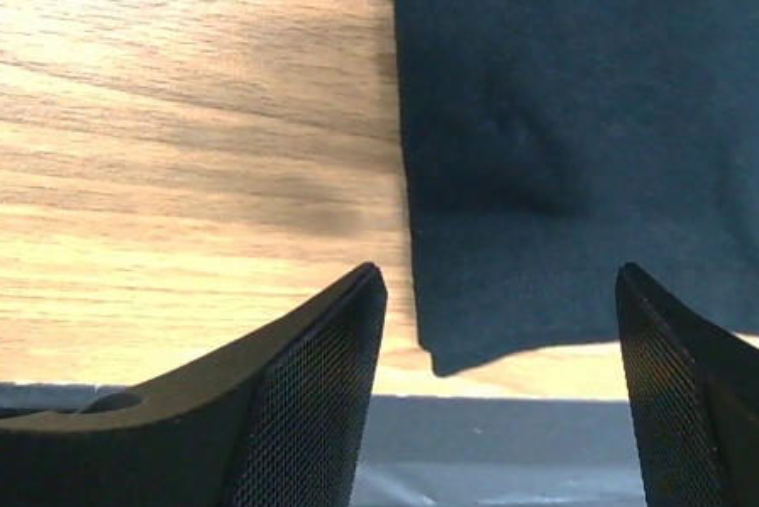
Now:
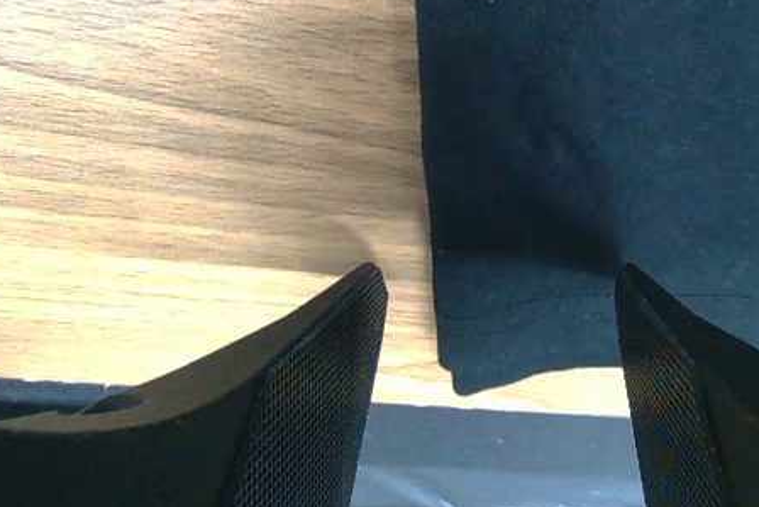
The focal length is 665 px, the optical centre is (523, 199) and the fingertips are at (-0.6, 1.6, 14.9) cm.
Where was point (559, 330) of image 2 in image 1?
[530, 308]
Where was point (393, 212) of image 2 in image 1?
[375, 199]
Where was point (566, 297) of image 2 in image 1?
[535, 274]
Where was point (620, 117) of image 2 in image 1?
[576, 101]
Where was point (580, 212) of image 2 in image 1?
[544, 192]
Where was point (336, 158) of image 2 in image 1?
[322, 147]
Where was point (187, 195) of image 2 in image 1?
[183, 187]
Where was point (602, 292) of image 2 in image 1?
[567, 268]
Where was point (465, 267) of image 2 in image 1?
[441, 246]
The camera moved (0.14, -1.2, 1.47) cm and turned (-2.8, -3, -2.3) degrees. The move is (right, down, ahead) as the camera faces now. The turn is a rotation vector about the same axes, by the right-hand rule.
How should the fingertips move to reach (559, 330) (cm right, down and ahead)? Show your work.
Match in image 1: (530, 308)
Lens distortion: small
With the camera's turn undone = (530, 308) rotated by (2.8, 3, 2.3) degrees = (561, 276)
Shift in y = 276 − 330 = -54 px
Pixels from centre = 276 − 199 = 77 px
Depth = (focal length × move down − pixels from centre × move ahead) ÷ shift = (665 × (-1.2) − 77 × 1.47) ÷ (-54) = (-798 − 113.19) ÷ (-54) = -911.19 ÷ (-54) = 16.9 cm
Right of the camera = (x − centre x) × depth ÷ focal length = (559 − 523) × 16.9 ÷ 665 = 0.9 cm
Down from the camera = (y − centre y) × depth ÷ focal length = (330 − 199) × 16.9 ÷ 665 = 3.3 cm
Offset = (right, down, depth) − fingertips = (0.9, 3.3, 16.9) − (-0.6, 1.6, 14.9) = (1.5, 1.7, 2.0) cm
Between the fingers? no
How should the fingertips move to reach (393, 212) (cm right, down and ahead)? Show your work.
Match in image 1: (375, 199)
Lens distortion: small
With the camera's turn undone = (375, 199) rotated by (2.8, 3, 2.3) degrees = (412, 161)
Shift in y = 161 − 212 = -51 px
Pixels from centre = 161 − 199 = -38 px
Depth = (focal length × move down − pixels from centre × move ahead) ÷ shift = (665 × (-1.2) − (-38) × 1.47) ÷ (-51) = (-798 − (-55.86)) ÷ (-51) = -742.14 ÷ (-51) = 14.6 cm
Right of the camera = (x − centre x) × depth ÷ focal length = (393 − 523) × 14.6 ÷ 665 = -2.9 cm
Down from the camera = (y − centre y) × depth ÷ focal length = (212 − 199) × 14.6 ÷ 665 = 0.3 cm
Offset = (right, down, depth) − fingertips = (-2.9, 0.3, 14.6) − (-0.6, 1.6, 14.9) = (-2.3, -1.3, -0.3) cm
Between the fingers? maybe
